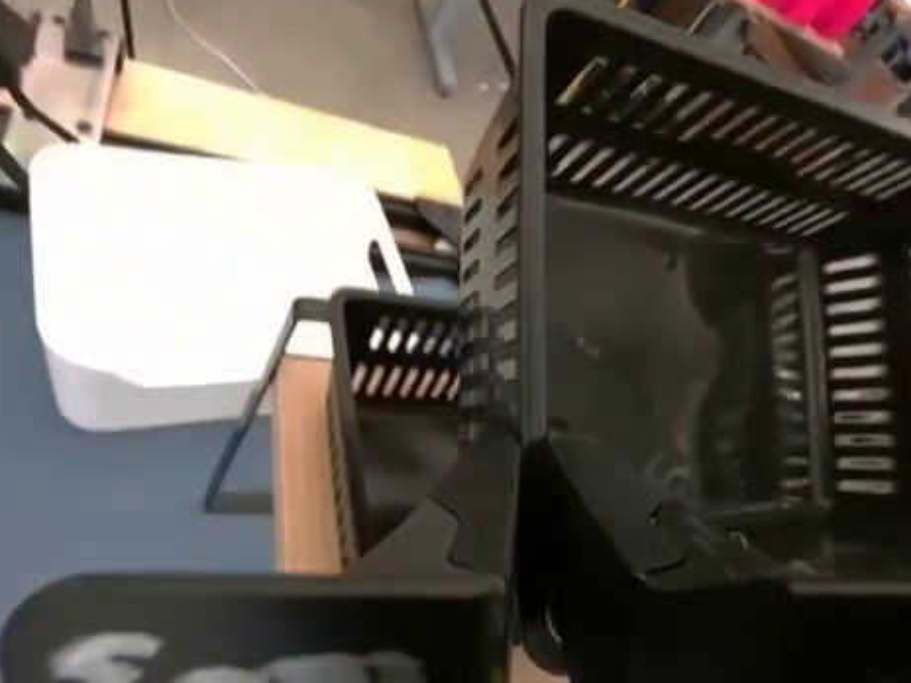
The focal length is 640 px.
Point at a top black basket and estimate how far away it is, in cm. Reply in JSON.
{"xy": [739, 254], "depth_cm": 19.9}
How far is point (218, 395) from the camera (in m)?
0.334
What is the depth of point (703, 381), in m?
0.189
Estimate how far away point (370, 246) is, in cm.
41.6
